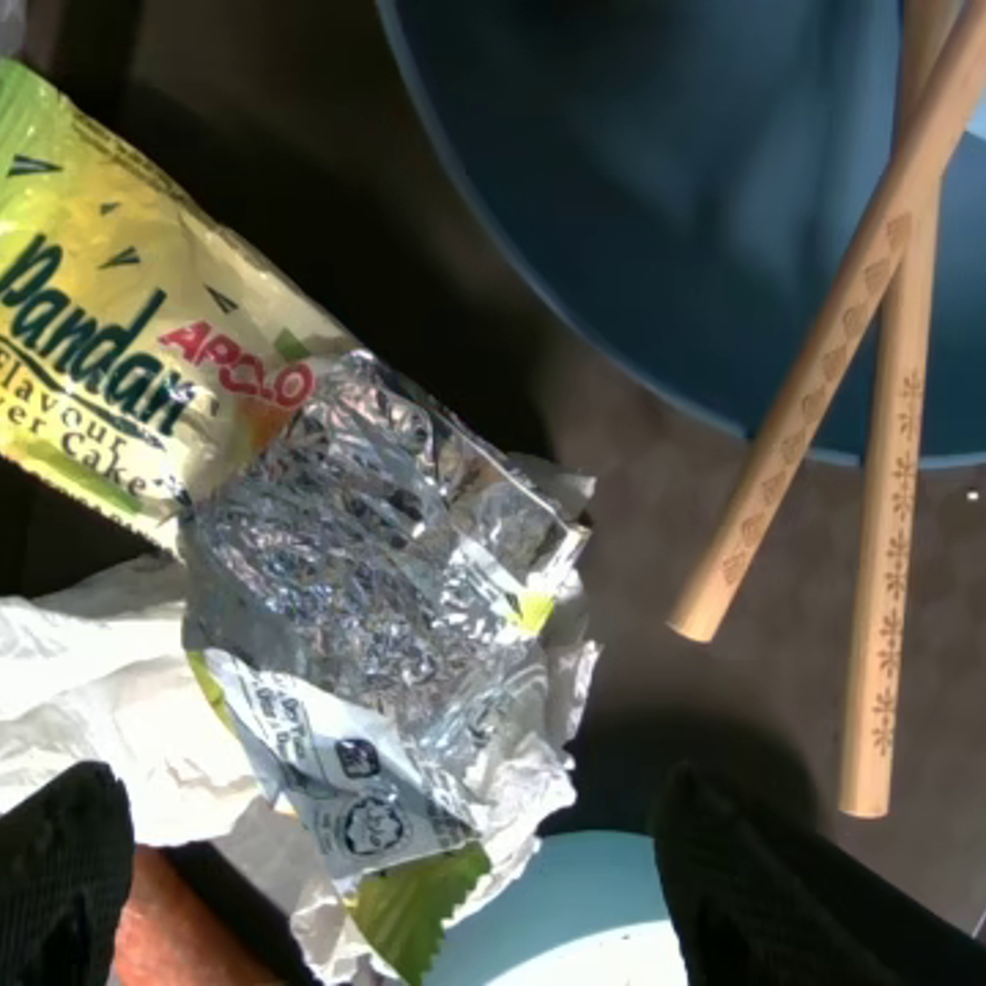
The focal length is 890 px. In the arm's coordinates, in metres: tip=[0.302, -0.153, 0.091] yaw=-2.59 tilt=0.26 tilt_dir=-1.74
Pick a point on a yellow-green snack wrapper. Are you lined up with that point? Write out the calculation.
Yellow-green snack wrapper: pixel (64, 305)
Going straight down, the gripper lands at: (355, 735)
Offset right in the image ~ -0.039 m
Offset up in the image ~ 0.049 m
Image right, in the arm's axes = (cos(yaw), sin(yaw)) = (cos(-2.59), sin(-2.59)) = (-0.852, -0.524)
Image up, in the arm's axes = (-sin(yaw), cos(yaw)) = (0.524, -0.852)
Move = offset right * image right + offset up * image up = -0.039 * (-0.852, -0.524) + 0.049 * (0.524, -0.852) = (0.059, -0.021) m
Target = tip + move = (0.302, -0.153) + (0.059, -0.021) = (0.361, -0.174) m
Distance to move = sqrt(0.059**2 + (-0.021)**2) = 0.063 m
Lined up (within 0.02 m)? 0.063 >= 0.02, so no
